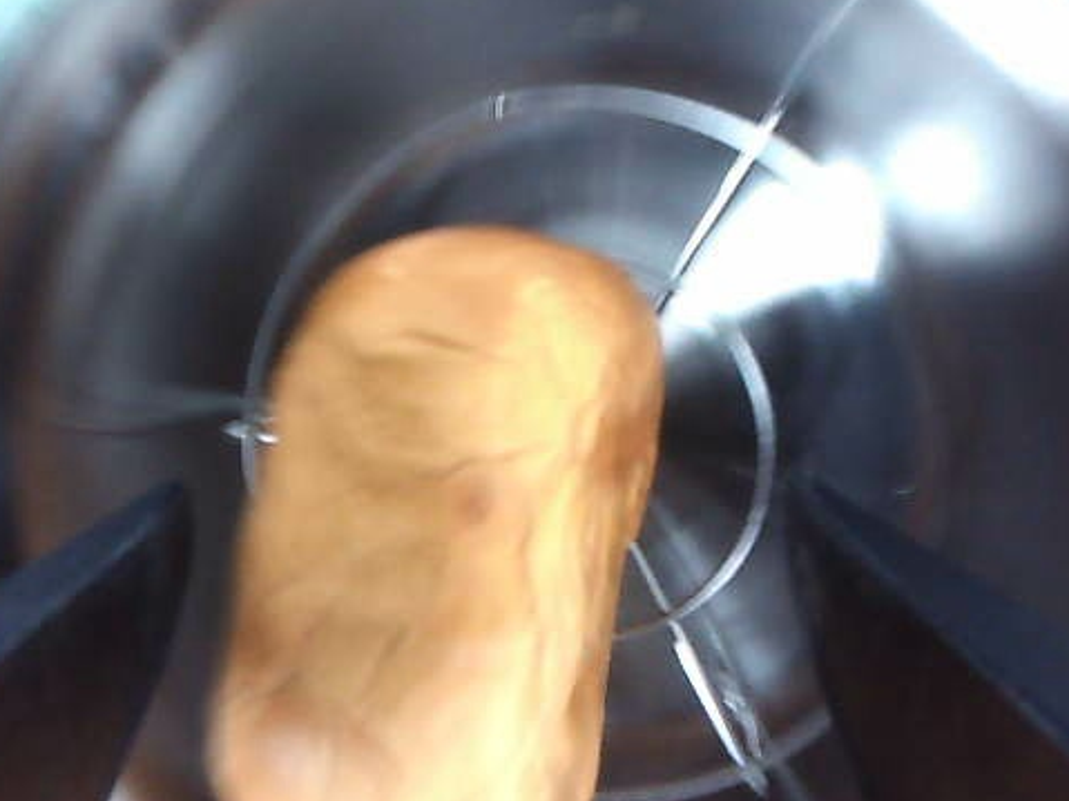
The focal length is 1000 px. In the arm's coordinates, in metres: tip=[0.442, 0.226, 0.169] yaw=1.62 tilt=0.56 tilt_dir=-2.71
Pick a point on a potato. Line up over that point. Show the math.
Potato: at (449, 520)
Where the gripper would land: (494, 512)
Error right in the picture ≈ -0.004 m
Error up in the picture ≈ 0.000 m
Picture right, in the arm's axes = (cos(yaw), sin(yaw)) = (cos(1.62), sin(1.62)) = (-0.049, 0.999)
Picture up, in the arm's axes = (-sin(yaw), cos(yaw)) = (-0.999, -0.049)
Move = error right × picture right + error up × picture up = -0.004 × (-0.049, 0.999) + 0.000 × (-0.999, -0.049) = (0.000, -0.004) m
New position = tip + move = (0.442, 0.226) + (0.000, -0.004) = (0.442, 0.222) m
Distance to move = √(0.000² + (-0.004)²) = 0.004 m
Lined up before the move (within 0.02 m)? 0.004 < 0.02, so yes
